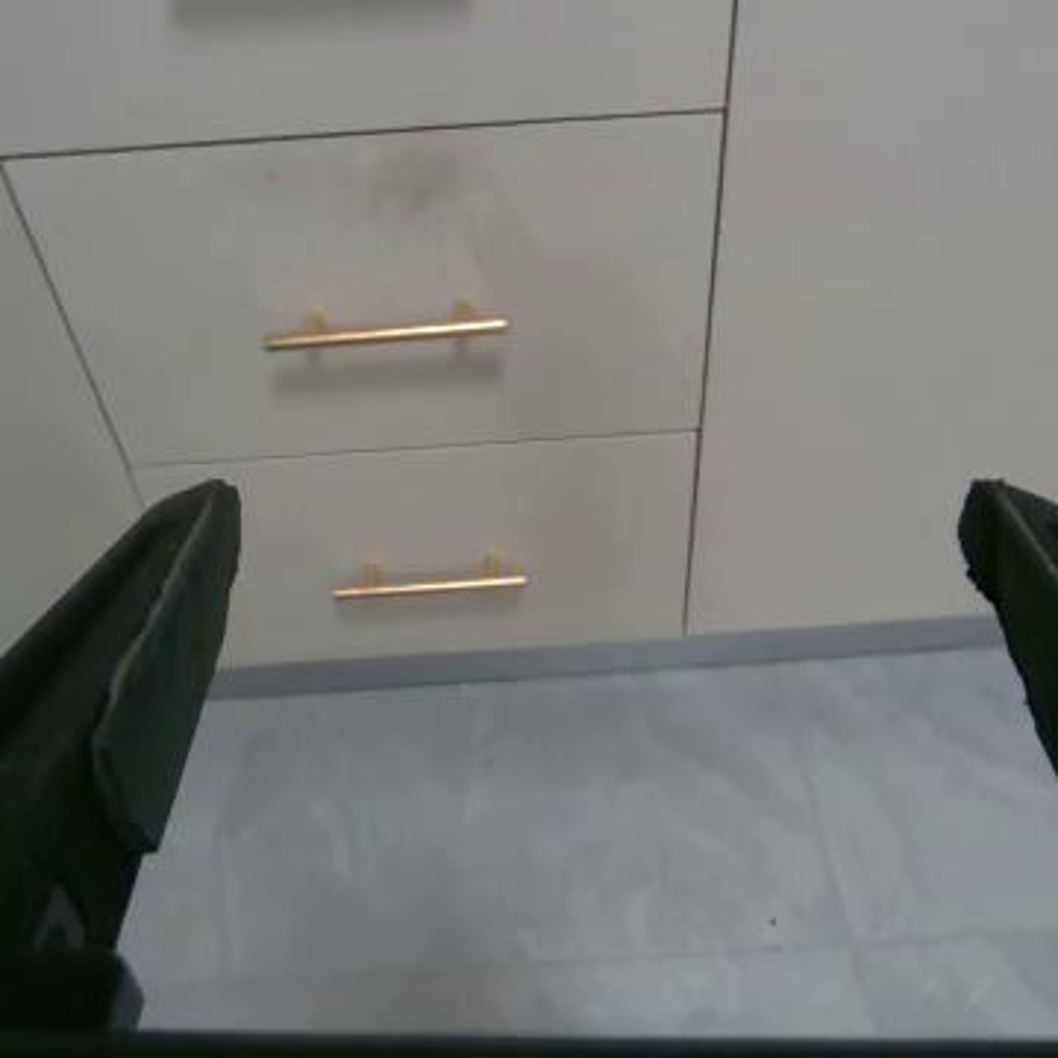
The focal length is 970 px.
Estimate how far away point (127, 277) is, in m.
0.57
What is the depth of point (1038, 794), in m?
0.77
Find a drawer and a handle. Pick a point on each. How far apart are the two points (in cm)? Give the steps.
Drawer: pixel (536, 221), depth ≈ 56.9 cm
Handle: pixel (310, 339), depth ≈ 60.1 cm
Offset in the image plane ≈ 15.5 cm
Depth offset = 60.1 - 56.9 = 3.2 cm
Total distance = sqrt(offset in the image plane^2 + depth offset^2) = sqrt(15.5^2 + 3.2^2) = 15.8 cm
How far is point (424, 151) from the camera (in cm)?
53.3
